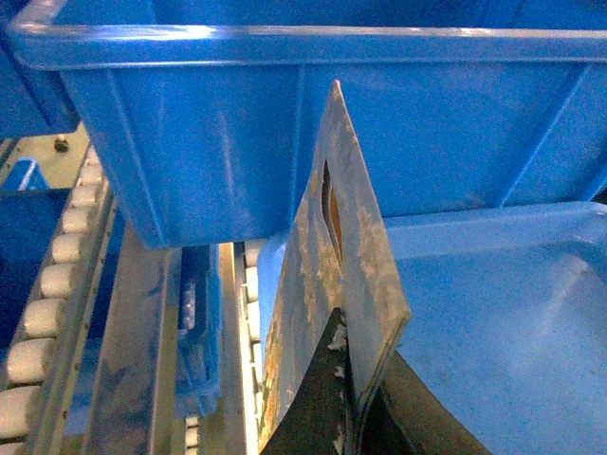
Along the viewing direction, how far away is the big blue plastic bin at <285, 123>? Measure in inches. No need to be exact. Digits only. 9
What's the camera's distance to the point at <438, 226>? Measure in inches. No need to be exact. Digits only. 13
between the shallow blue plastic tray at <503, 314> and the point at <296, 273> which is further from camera shallow blue plastic tray at <503, 314>
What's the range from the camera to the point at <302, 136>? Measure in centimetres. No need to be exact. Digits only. 25
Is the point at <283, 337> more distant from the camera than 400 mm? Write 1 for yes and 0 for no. 0
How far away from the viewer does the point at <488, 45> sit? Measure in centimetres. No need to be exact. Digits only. 22
